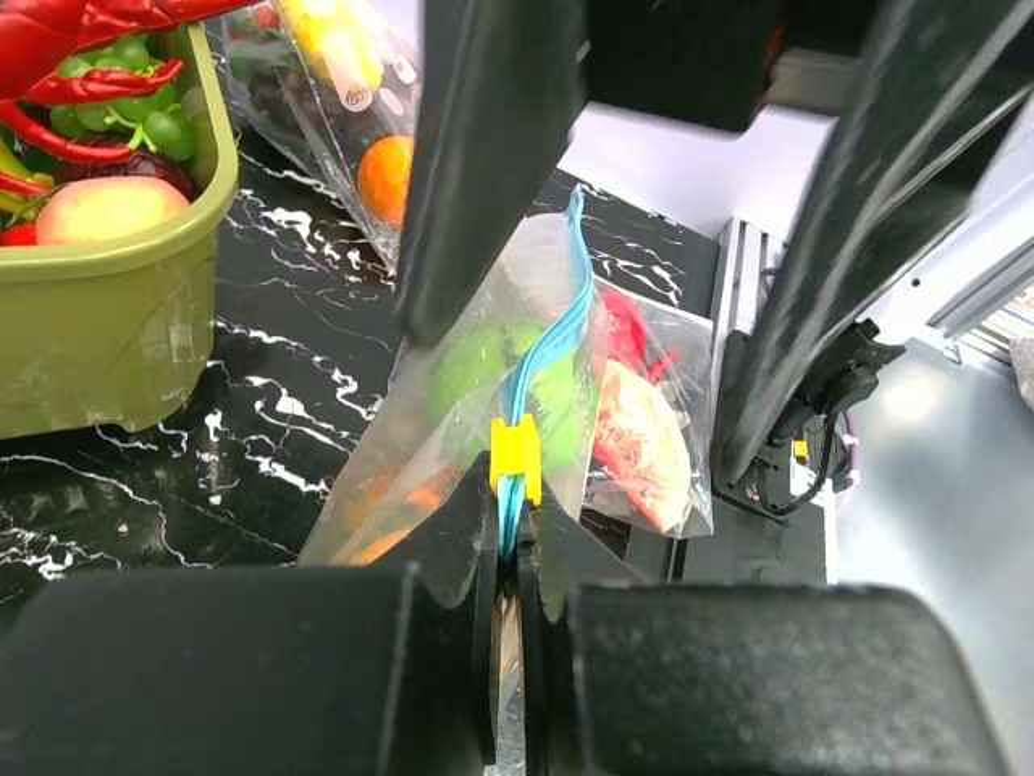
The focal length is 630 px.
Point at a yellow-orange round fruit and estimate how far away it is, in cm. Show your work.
Position in the image: (385, 165)
Opposite edges: (377, 219), (390, 136)
Size in the image = sqrt((390 - 377)^2 + (219 - 136)^2) = 84 px
True size ≈ 6.6 cm
Depth = focal length * true size / size in the image = 630 * 6.6 / 84 = 49.5 cm
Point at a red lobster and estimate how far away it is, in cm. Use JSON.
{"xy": [41, 31], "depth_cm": 30.7}
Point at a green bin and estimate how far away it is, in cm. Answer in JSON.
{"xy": [105, 322], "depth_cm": 28.4}
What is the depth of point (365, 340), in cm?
47.9
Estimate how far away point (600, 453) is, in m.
0.441
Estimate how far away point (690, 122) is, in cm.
14.1
